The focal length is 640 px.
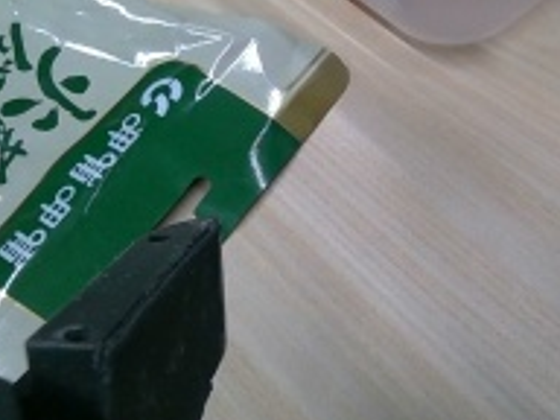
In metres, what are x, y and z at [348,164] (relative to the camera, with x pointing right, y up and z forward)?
(0.019, 0.012, 0.170)

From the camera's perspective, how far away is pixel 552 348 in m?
0.13

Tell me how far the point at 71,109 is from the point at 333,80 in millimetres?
73

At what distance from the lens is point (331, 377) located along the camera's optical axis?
5.57 inches

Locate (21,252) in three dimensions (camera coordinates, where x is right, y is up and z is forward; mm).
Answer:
(-61, -10, 166)

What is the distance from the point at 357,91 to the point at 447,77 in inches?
1.05

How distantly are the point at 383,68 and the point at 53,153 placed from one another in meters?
0.09

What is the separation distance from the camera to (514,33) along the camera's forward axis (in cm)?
18.3

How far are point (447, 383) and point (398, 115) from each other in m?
0.08

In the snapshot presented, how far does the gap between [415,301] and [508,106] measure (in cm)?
6.4

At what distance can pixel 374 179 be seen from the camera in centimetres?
16.6

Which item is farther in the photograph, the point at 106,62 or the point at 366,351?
the point at 106,62

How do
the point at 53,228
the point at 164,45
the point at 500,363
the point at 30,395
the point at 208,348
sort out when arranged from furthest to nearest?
the point at 164,45 > the point at 53,228 > the point at 500,363 > the point at 208,348 > the point at 30,395

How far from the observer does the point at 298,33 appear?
198 millimetres

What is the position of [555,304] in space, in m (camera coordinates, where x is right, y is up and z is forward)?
(0.064, -0.022, 0.139)

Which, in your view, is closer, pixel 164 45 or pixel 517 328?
pixel 517 328

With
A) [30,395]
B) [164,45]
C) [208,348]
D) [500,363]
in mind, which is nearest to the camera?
[30,395]

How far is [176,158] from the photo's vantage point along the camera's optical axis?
0.17 metres

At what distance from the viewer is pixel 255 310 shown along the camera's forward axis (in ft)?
0.50

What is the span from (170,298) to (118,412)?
17mm

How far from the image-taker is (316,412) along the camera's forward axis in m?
0.14

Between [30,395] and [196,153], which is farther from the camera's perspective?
[196,153]

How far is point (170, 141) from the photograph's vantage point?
0.17m
